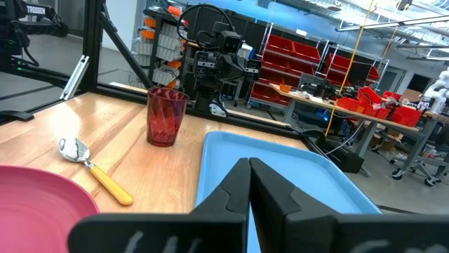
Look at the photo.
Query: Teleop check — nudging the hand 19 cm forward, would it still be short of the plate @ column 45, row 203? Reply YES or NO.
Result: NO
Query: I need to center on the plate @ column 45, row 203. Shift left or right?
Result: left
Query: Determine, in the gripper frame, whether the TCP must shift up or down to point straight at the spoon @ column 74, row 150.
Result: down
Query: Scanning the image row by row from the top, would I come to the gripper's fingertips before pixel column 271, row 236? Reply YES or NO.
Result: YES
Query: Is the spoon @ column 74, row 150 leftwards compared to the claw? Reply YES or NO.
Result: YES
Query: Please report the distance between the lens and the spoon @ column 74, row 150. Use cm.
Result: about 37.4 cm
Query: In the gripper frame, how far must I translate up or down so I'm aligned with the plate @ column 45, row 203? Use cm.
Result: down: 12.5 cm
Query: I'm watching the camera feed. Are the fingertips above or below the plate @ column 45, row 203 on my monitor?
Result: above
